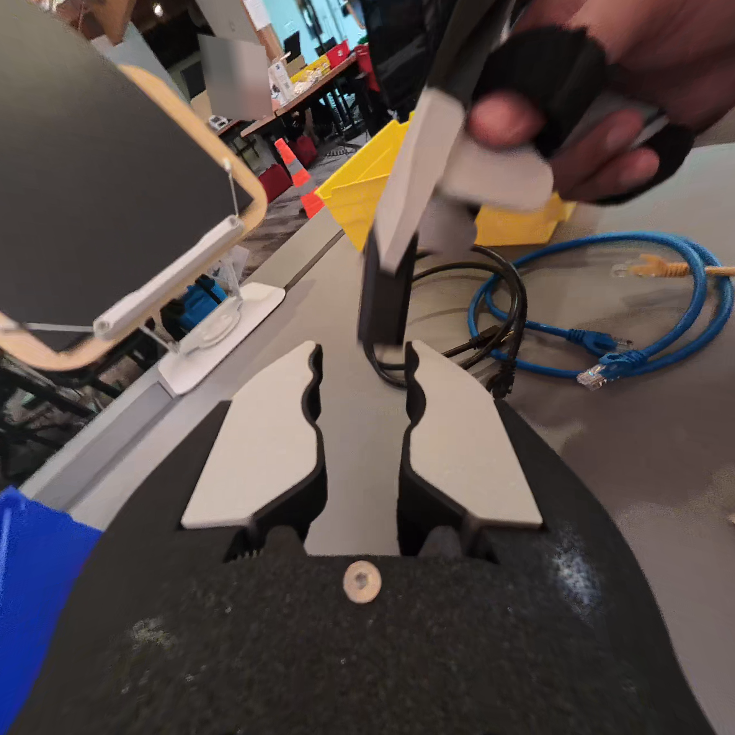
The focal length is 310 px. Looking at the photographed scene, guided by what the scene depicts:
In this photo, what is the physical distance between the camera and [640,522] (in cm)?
15.5

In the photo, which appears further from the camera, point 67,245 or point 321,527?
point 67,245

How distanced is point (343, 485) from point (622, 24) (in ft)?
0.87

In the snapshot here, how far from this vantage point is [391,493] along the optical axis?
220mm

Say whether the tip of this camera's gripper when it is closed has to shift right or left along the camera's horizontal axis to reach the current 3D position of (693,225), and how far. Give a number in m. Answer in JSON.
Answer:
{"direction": "right", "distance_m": 0.265}

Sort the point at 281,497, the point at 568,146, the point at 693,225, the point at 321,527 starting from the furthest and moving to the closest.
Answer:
1. the point at 693,225
2. the point at 321,527
3. the point at 568,146
4. the point at 281,497

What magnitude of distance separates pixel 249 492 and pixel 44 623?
227 millimetres

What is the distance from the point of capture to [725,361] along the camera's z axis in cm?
18.2

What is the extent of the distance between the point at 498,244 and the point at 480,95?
0.820ft

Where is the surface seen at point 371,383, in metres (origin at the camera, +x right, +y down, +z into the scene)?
(0.004, 0.016, 0.295)

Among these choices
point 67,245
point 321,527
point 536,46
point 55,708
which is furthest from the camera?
point 67,245

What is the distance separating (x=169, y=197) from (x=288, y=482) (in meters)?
0.44

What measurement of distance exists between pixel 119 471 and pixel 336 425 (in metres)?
0.31

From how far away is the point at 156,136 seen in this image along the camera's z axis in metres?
0.37

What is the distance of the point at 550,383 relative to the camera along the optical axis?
0.22 m

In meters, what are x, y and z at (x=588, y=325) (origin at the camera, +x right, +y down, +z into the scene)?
(0.168, -0.032, 0.234)

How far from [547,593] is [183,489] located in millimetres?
73

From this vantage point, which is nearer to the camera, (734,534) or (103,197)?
(734,534)

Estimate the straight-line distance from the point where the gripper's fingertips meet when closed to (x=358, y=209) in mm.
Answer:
316

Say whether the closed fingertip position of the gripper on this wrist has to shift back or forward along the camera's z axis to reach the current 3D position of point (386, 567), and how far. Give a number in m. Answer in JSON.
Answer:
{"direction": "back", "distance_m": 0.092}

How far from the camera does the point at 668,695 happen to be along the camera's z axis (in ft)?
0.14

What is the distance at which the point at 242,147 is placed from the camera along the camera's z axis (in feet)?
15.04

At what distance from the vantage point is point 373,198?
36.5 cm

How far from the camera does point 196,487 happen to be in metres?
0.07

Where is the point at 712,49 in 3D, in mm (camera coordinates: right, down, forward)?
(123, -113, 110)

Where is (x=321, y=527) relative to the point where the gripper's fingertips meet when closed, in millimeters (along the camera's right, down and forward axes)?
(-32, 127, 83)

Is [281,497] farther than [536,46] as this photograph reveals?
No
